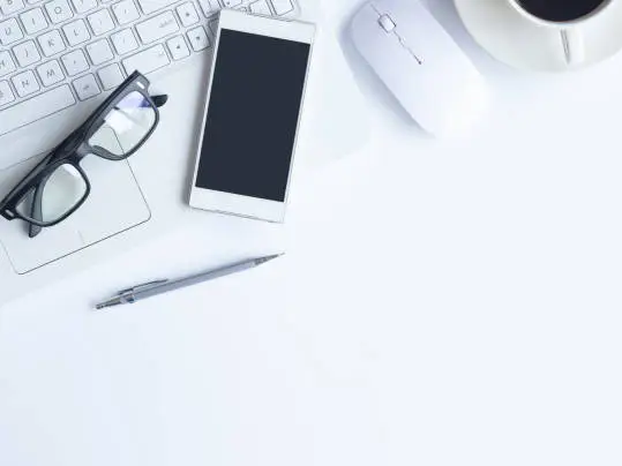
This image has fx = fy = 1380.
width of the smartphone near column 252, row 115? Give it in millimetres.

Around 68 millimetres across.

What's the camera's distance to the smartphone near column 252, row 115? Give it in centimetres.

It's 100 centimetres away.

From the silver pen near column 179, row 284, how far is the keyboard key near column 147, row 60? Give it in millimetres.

My estimate is 168 millimetres.

